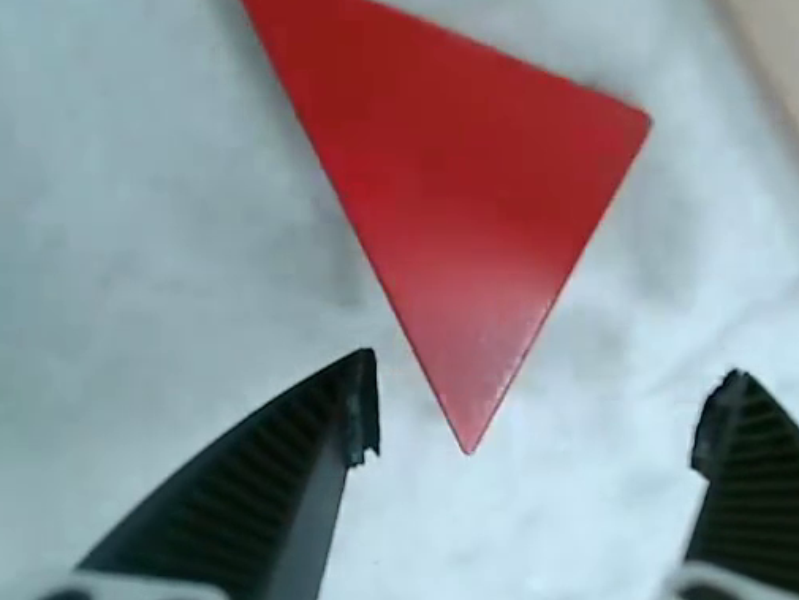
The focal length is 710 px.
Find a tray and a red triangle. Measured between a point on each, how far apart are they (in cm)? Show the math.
Tray: pixel (776, 37), depth ≈ 10.9 cm
Red triangle: pixel (443, 163), depth ≈ 11.6 cm
Gap across the image ≈ 5.4 cm
Depth gap = 11.6 − 10.9 = 0.7 cm
Distance = √(gap across the image² + depth gap²) = √(5.4² + 0.7²) = 5.4 cm
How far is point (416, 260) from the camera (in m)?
0.122
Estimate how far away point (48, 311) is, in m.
0.135
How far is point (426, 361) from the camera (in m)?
0.126
